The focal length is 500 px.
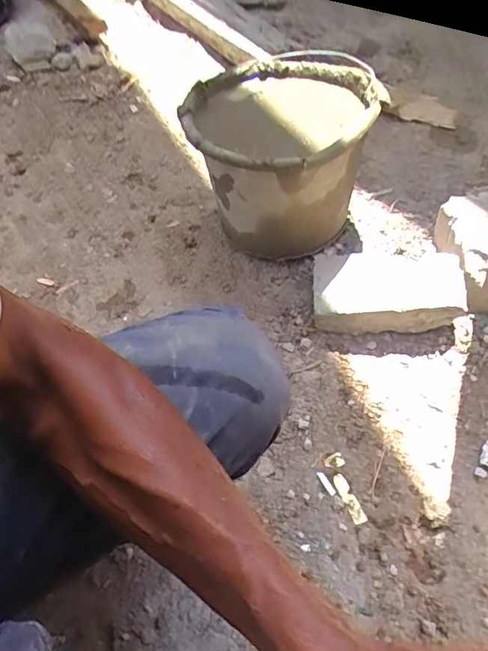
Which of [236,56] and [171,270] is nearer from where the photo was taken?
[171,270]

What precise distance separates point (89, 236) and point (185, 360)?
0.592 meters

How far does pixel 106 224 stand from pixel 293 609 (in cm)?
77.6

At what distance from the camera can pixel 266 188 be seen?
64.8 centimetres

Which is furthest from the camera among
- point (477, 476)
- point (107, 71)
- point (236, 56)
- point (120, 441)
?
point (107, 71)

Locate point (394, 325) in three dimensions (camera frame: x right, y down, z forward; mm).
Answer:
(212, -1, 709)

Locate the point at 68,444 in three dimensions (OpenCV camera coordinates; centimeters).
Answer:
(-10.2, 6.9, 29.5)

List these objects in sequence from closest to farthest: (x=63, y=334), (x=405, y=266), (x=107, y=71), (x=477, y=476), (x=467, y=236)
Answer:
(x=63, y=334) < (x=477, y=476) < (x=467, y=236) < (x=405, y=266) < (x=107, y=71)

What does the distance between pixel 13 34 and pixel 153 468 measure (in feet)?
4.620

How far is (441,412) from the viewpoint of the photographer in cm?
66.3

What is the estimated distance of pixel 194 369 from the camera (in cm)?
36.9

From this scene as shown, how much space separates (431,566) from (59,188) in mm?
895

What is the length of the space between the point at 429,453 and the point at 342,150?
38.7 centimetres

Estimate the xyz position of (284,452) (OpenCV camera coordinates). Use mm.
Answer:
(51, 161, 642)

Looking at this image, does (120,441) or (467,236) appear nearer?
(120,441)

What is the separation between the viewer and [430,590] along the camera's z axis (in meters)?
0.548

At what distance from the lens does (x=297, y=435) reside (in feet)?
2.144

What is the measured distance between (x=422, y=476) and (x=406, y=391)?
0.112m

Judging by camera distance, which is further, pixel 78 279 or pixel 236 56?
pixel 236 56

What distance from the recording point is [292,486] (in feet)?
2.032

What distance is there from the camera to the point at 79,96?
117.0cm

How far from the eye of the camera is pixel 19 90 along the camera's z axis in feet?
4.051

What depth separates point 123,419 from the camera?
0.967 ft
